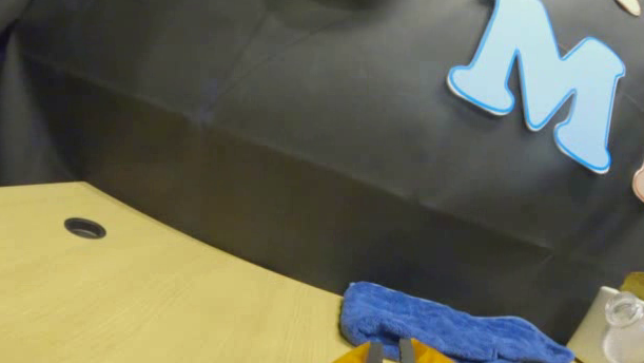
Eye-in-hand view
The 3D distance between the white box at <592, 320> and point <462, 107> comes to 50.2 cm.
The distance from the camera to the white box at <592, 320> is 41.2 cm.
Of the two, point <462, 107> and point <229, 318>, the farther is point <462, 107>.
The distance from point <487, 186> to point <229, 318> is 42.1 cm.
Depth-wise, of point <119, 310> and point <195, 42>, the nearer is point <119, 310>.
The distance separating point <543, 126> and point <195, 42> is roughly 59.6 cm.
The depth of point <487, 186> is 47.9 cm.
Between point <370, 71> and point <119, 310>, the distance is 46.6 cm.
